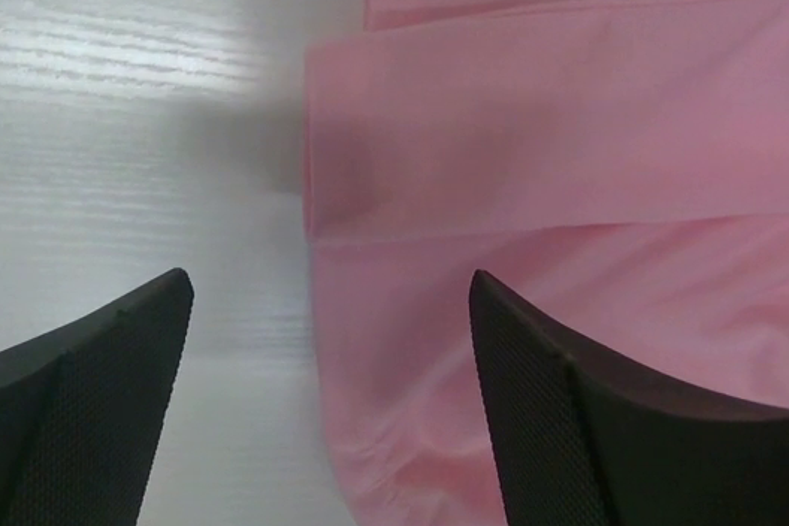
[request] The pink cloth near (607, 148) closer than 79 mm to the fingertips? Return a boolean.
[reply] false
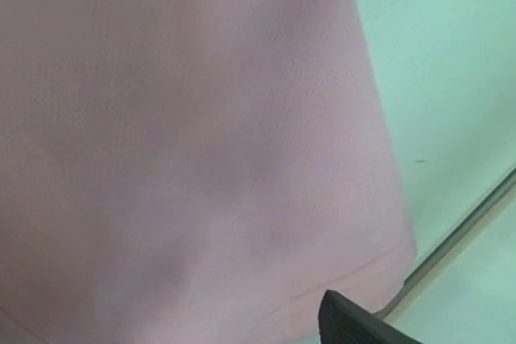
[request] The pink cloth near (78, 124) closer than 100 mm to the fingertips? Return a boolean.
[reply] true
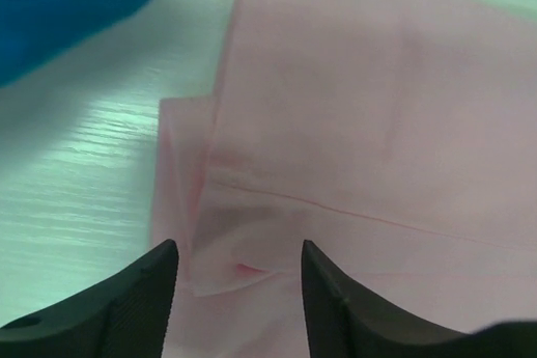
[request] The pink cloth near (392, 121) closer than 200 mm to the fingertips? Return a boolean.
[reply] true
